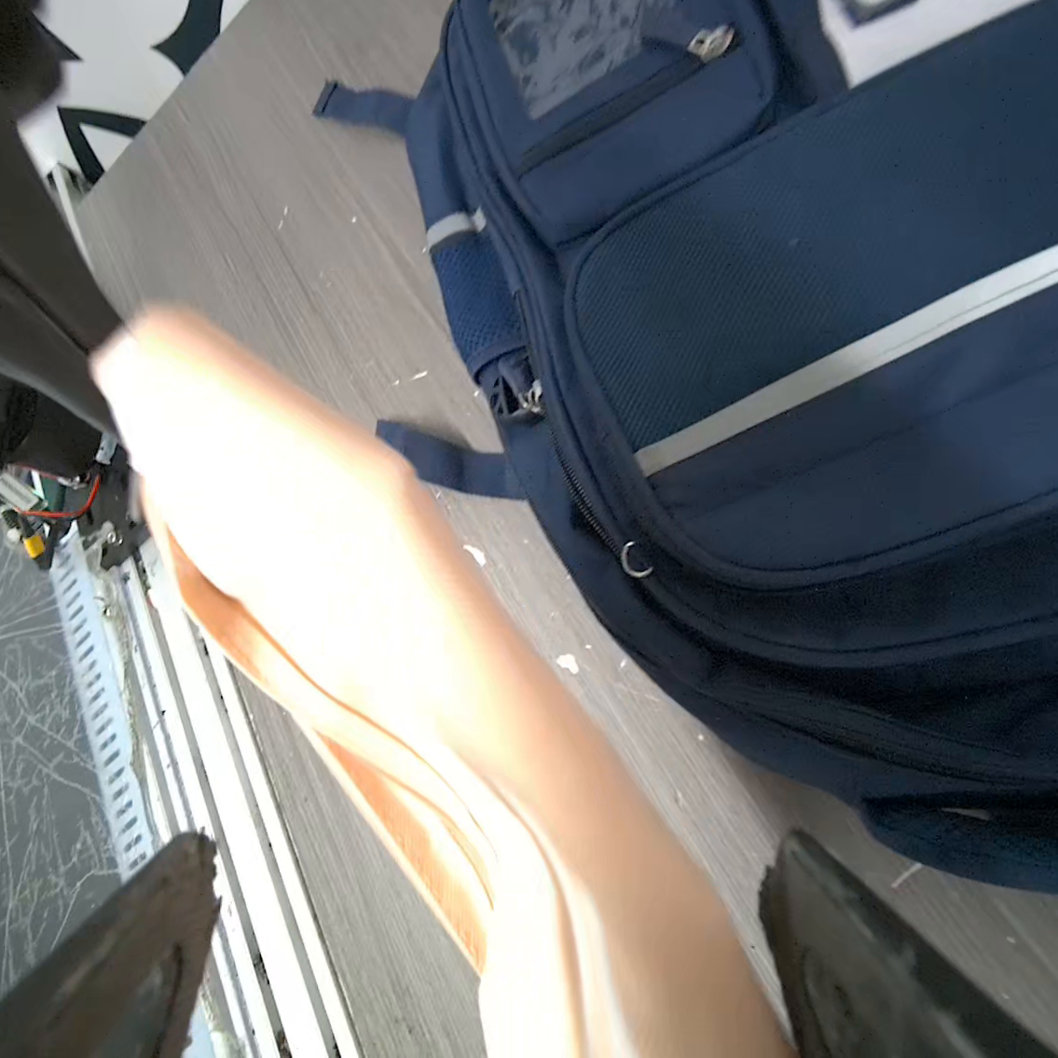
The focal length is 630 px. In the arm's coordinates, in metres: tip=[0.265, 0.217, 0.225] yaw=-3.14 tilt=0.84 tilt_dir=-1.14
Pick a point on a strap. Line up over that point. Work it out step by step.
Strap: pixel (449, 465)
Spot straight below the gripper: (690, 746)
Gap right in the picture: about -0.120 m
Gap up in the picture: about 0.138 m
Picture right, in the arm's axes = (cos(yaw), sin(yaw)) = (cos(-3.14), sin(-3.14)) = (-1.000, -0.002)
Picture up, in the arm's axes = (-sin(yaw), cos(yaw)) = (0.002, -1.000)
Move = gap right * picture right + gap up * picture up = -0.120 * (-1.000, -0.002) + 0.138 * (0.002, -1.000) = (0.120, -0.138) m
Target = tip + move = (0.265, 0.217) + (0.120, -0.138) = (0.385, 0.079) m
Length of the move = sqrt(0.120^2 + (-0.138)^2) = 0.183 m
Lined up before the move (within 0.02 m)? 0.183 >= 0.02, so no
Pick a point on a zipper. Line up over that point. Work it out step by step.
Zipper: pixel (710, 42)
Spot straight below the gripper: (690, 746)
Gap right in the picture: about 0.042 m
Gap up in the picture: about 0.269 m
Picture right, in the arm's axes = (cos(yaw), sin(yaw)) = (cos(-3.14), sin(-3.14)) = (-1.000, -0.002)
Picture up, in the arm's axes = (-sin(yaw), cos(yaw)) = (0.002, -1.000)
Move = gap right * picture right + gap up * picture up = 0.042 * (-1.000, -0.002) + 0.269 * (0.002, -1.000) = (-0.041, -0.269) m
Target = tip + move = (0.265, 0.217) + (-0.041, -0.269) = (0.224, -0.052) m
Length of the move = sqrt((-0.041)^2 + (-0.269)^2) = 0.272 m
Lined up before the move (within 0.02 m)? 0.272 >= 0.02, so no
